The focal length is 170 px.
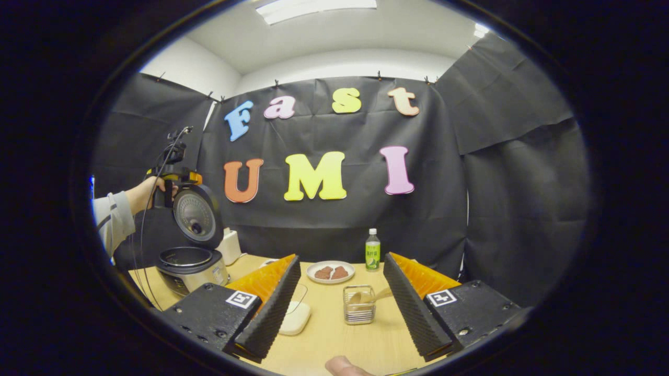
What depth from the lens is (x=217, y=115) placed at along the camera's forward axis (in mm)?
990

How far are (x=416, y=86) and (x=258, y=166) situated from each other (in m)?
1.257

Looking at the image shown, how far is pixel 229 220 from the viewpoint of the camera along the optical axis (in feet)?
2.935

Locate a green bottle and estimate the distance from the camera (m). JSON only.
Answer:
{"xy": [372, 256], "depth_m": 0.610}

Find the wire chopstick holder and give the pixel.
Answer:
(359, 312)

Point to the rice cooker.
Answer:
[192,265]

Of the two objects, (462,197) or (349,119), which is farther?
(349,119)

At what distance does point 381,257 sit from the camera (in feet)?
2.680

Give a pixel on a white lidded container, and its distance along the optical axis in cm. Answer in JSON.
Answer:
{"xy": [295, 317], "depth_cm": 28.8}

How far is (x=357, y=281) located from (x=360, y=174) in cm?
59.1

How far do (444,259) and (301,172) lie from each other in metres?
1.024

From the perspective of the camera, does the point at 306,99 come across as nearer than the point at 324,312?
No

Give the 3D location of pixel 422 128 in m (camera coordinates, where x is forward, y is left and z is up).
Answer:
(0.820, -0.514, 0.418)

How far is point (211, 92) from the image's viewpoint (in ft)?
2.950

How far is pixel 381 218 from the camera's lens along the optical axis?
83.2 cm

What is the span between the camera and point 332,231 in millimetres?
853

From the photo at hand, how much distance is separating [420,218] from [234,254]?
3.292 feet

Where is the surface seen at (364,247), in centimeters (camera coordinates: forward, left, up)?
(83.3, -15.6, -33.2)

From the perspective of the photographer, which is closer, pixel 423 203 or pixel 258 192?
pixel 423 203

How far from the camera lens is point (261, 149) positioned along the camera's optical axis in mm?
940

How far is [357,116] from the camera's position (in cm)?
91.3
